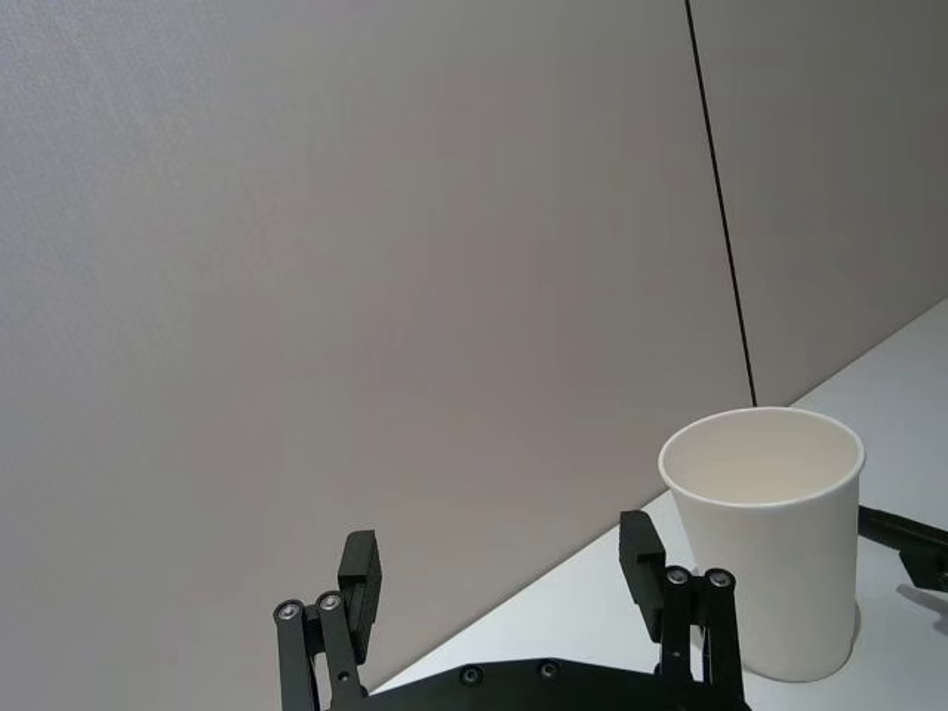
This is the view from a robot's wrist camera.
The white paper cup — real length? 133 mm
